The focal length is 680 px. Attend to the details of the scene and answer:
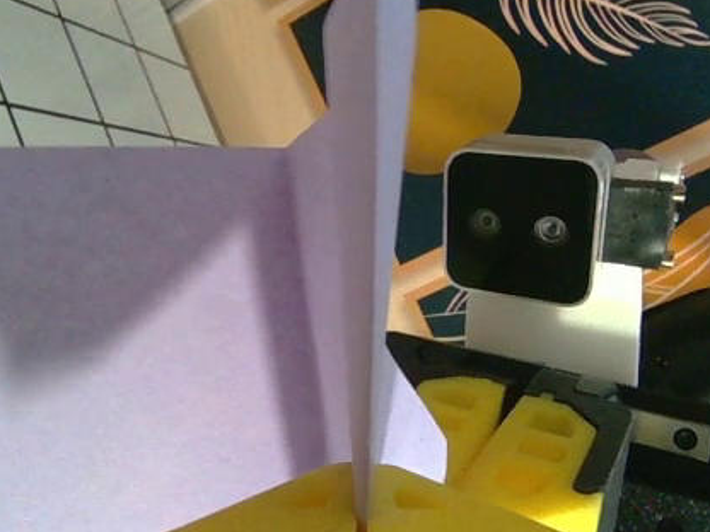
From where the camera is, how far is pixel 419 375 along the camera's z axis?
0.621 ft

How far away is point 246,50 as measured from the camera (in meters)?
0.800

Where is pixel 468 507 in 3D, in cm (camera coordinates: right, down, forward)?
(1.3, 2.8, 7.8)

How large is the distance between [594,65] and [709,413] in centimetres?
58.3

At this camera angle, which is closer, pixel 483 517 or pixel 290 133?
pixel 483 517

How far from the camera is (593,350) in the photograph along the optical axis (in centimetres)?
19.7

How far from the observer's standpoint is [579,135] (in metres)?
0.693

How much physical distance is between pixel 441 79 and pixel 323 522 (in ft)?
2.321

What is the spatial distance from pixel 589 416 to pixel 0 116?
426 millimetres

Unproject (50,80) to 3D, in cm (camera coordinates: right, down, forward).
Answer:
(-23.2, -14.1, 50.6)

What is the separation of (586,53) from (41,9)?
51.5 centimetres

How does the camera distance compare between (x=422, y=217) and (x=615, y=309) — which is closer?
(x=615, y=309)

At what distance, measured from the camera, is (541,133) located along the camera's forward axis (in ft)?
2.315

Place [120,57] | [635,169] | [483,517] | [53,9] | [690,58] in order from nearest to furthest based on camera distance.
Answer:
[483,517]
[635,169]
[53,9]
[120,57]
[690,58]

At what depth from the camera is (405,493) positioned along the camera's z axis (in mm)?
82

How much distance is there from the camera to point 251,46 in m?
0.798

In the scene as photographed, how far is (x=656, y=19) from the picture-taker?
66.9cm
